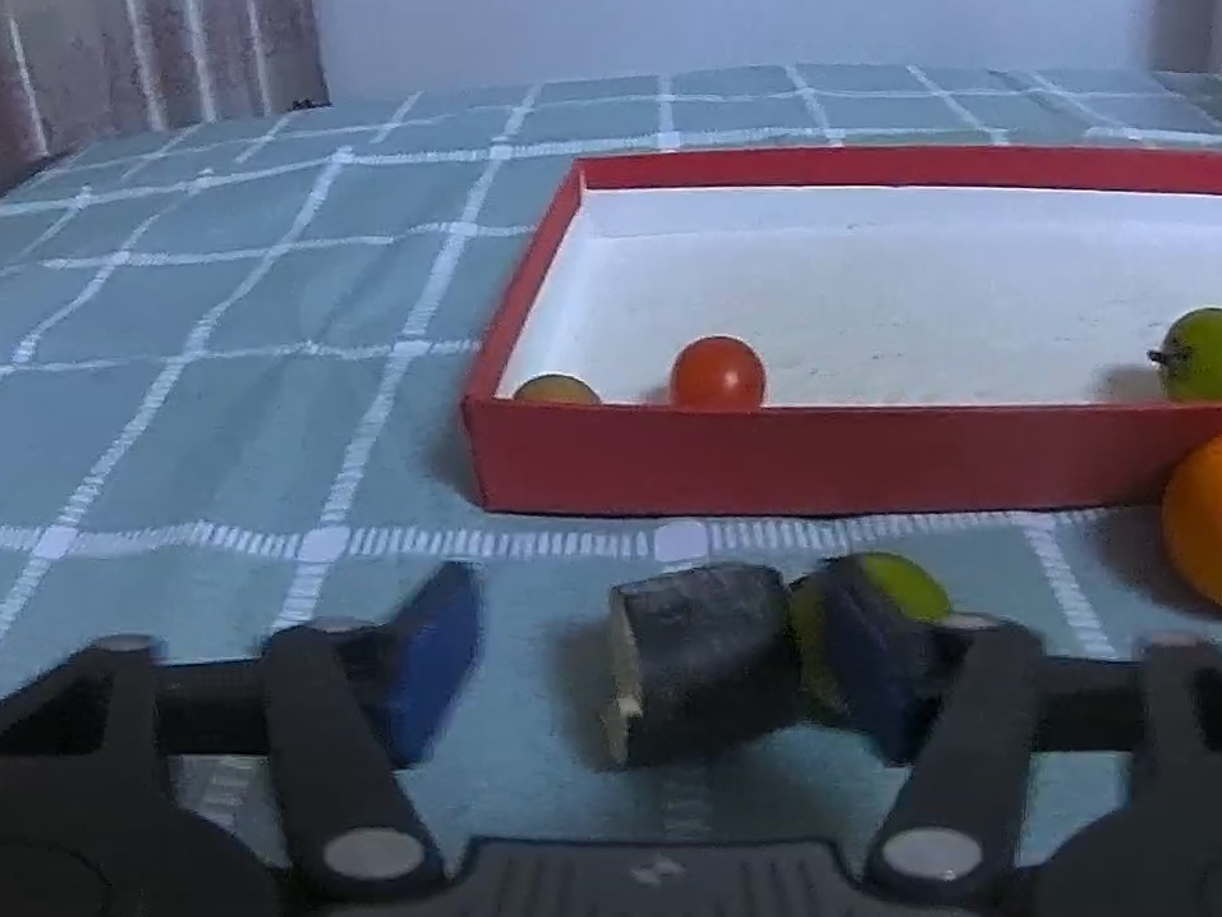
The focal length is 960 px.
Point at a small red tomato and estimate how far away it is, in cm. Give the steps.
Pixel: (713, 375)
Edges: (671, 372), (765, 372)
Apparent size = 765 − 671 = 94 px
Actual size ≈ 2.5 cm
Depth = focal length × actual size ÷ apparent size = 960 × 2.5 ÷ 94 = 25.5 cm
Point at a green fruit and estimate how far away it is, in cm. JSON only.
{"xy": [1209, 357], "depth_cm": 23.4}
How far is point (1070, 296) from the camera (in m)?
0.32
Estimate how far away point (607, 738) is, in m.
0.17
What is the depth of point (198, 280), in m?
0.38
